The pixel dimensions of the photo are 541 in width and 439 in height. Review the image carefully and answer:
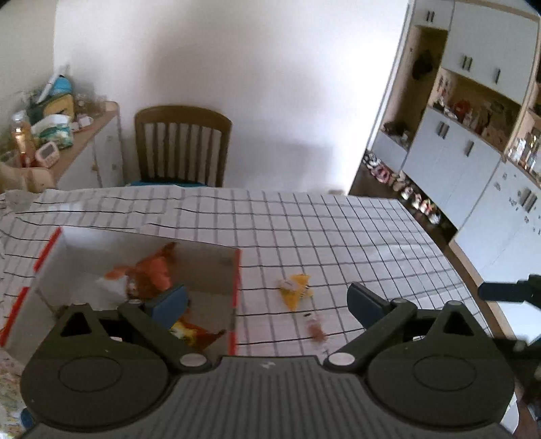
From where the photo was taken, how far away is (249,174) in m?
1.274

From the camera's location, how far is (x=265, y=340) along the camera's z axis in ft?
1.068

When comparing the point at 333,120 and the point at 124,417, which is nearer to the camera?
the point at 124,417

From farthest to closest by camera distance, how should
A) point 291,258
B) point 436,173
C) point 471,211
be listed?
point 436,173
point 471,211
point 291,258

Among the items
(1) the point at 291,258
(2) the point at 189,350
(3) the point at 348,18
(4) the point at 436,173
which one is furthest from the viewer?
(4) the point at 436,173

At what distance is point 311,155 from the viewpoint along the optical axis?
4.166 ft

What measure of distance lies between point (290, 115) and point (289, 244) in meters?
0.828

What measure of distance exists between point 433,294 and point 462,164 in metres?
1.909

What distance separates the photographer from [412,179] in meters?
2.303

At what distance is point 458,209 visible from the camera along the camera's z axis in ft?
5.708

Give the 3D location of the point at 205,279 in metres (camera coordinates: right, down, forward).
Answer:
(-0.087, 0.076, 0.339)

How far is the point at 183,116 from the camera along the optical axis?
0.952 m

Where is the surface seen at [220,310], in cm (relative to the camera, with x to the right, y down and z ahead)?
(-6.8, 12.2, 34.4)

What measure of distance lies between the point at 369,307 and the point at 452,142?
2402 millimetres

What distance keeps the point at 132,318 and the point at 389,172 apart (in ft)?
9.525

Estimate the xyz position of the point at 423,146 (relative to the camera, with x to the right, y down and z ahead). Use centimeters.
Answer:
(153.5, -78.0, 207.9)

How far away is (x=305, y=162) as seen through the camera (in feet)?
4.238

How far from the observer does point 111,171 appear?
0.880 m

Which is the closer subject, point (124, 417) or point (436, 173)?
point (124, 417)

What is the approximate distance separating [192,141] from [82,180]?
0.532m

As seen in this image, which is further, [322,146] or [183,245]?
[322,146]

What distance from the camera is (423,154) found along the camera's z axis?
209.1 cm

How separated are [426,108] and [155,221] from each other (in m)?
2.599
